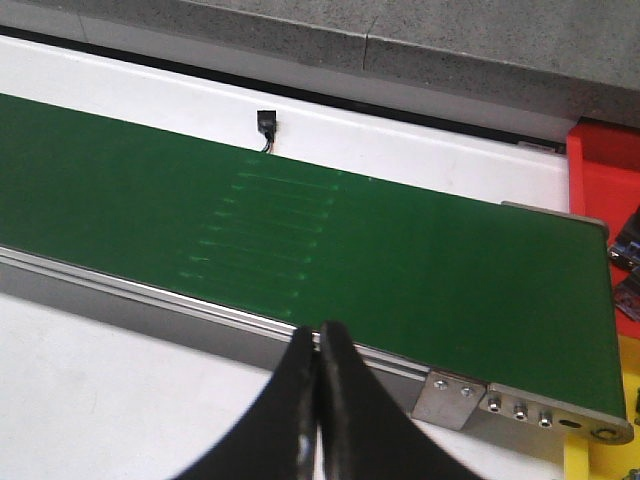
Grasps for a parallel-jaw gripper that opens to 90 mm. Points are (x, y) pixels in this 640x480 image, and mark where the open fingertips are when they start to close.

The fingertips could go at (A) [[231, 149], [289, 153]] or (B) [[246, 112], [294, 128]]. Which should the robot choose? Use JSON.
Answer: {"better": "B", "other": "misses"}

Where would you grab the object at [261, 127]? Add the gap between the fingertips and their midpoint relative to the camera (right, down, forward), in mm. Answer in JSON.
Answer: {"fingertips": [[245, 131], [290, 125]], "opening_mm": 50, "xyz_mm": [-53, -108, 534]}

